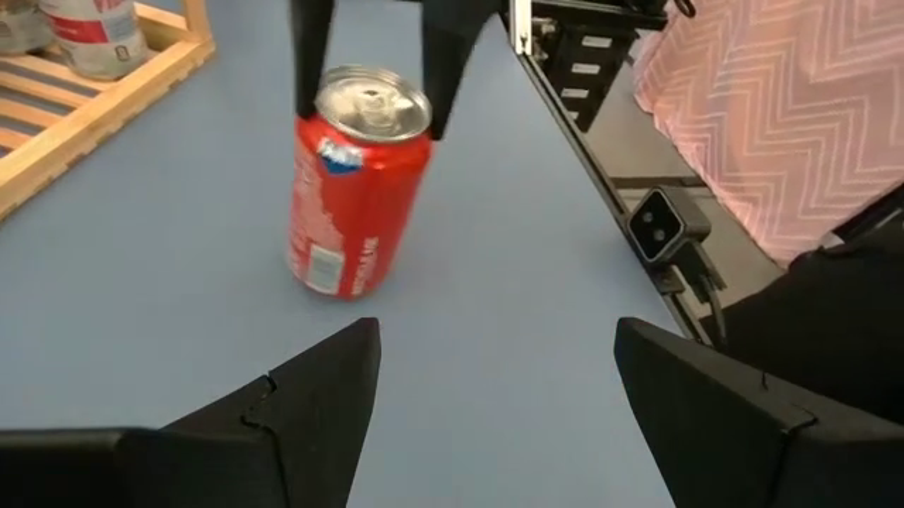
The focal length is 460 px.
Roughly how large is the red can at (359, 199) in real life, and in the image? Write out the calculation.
Physical size ≈ 12.8 cm
Edges: (354, 299), (367, 68)
Apparent size = √((367 - 354)² + (299 - 68)²) = 231 px
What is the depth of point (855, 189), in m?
1.65
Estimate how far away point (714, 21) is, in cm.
213.0
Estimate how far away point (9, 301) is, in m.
0.23
